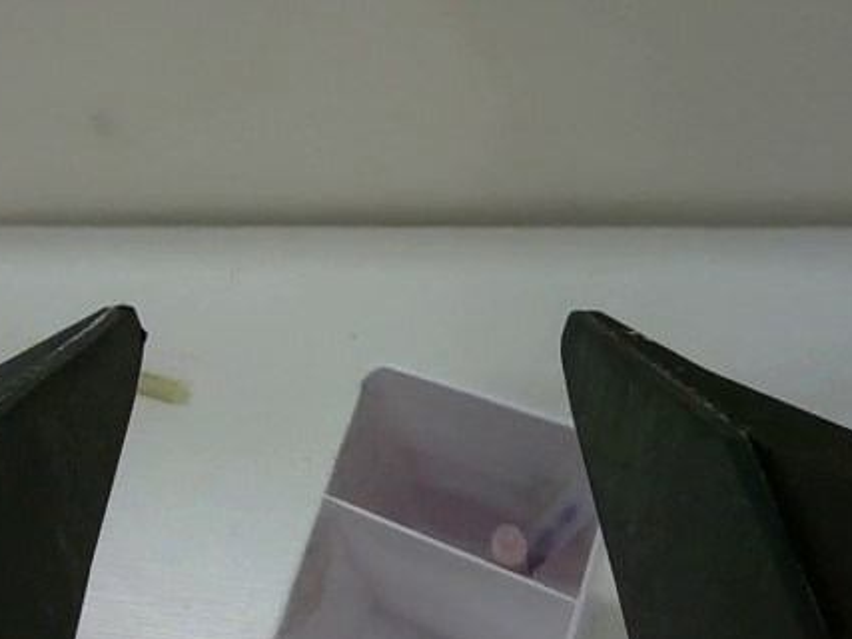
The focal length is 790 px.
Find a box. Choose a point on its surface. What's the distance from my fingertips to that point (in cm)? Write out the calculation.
Where the fingertips would meet: at (346, 326), depth ≈ 14.9 cm
Box: at (404, 608), depth ≈ 33.4 cm
Ahead = object depth - fingertip depth = 33.4 - 14.9 = 18.5 cm
Right of the fingertips ≈ 2.5 cm
Down from the fingertips ≈ 14.6 cm
Straight-line distance = √(ahead² + right² + down²) = √(18.5² + 2.5² + 14.6²) = 23.7 cm
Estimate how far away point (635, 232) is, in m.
0.491
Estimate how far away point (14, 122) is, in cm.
53.3
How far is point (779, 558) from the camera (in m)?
0.073
